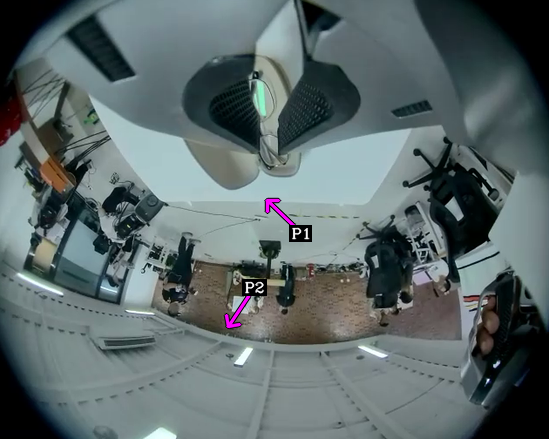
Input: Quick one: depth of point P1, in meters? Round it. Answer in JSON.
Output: {"value_m": 0.3}
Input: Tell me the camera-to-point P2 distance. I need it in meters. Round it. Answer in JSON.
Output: {"value_m": 3.3}
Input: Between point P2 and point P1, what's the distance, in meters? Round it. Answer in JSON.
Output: {"value_m": 4.7}
